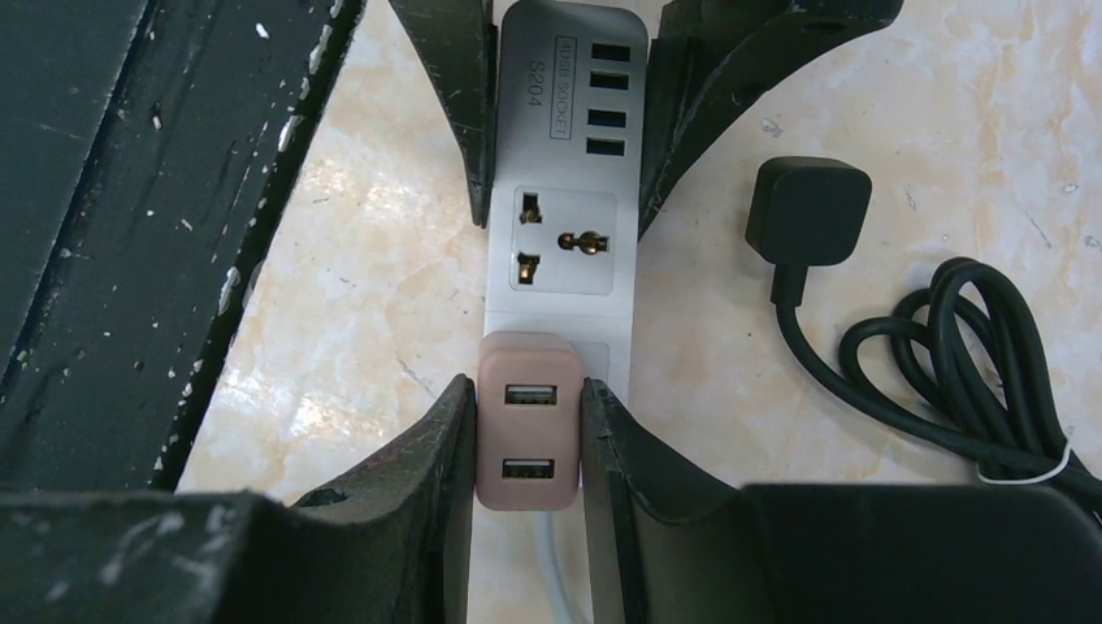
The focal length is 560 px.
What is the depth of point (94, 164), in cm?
20.6
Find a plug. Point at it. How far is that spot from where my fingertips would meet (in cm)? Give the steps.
Where the fingertips would meet: pixel (536, 393), depth ≈ 14.9 cm
Plug: pixel (812, 191), depth ≈ 18.5 cm
Ahead = object depth - fingertip depth = 18.5 - 14.9 = 3.6 cm
Right of the fingertips ≈ 9.1 cm
Down from the fingertips ≈ -6.2 cm
Distance = sqrt(ahead^2 + right^2 + down^2) = sqrt(3.6^2 + 9.1^2 + (-6.2)^2) = 11.6 cm
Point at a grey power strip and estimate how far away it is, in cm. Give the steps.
Position in the image: (572, 77)
Edges: (493, 193), (637, 201)
Span in the image = sqrt((637 - 493)^2 + (201 - 193)^2) = 144 px
Physical span ≈ 4.7 cm
Depth = focal length * physical span / span in the image = 560 * 4.7 / 144 = 18.3 cm
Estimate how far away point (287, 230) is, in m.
0.21
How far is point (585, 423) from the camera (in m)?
0.12
